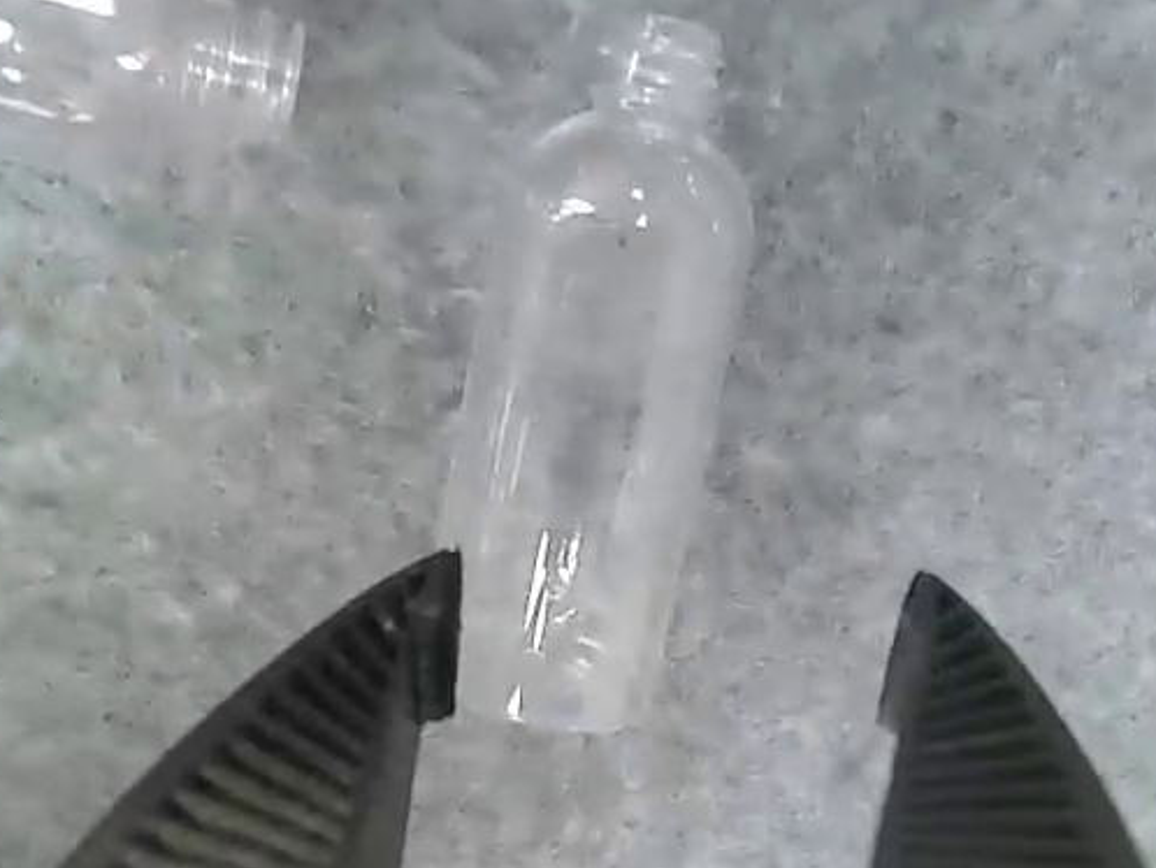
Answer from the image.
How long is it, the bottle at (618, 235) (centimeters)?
My estimate is 13.7 cm.
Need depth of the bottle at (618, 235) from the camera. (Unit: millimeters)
Its depth is about 193 mm.
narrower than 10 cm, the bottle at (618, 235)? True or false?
True
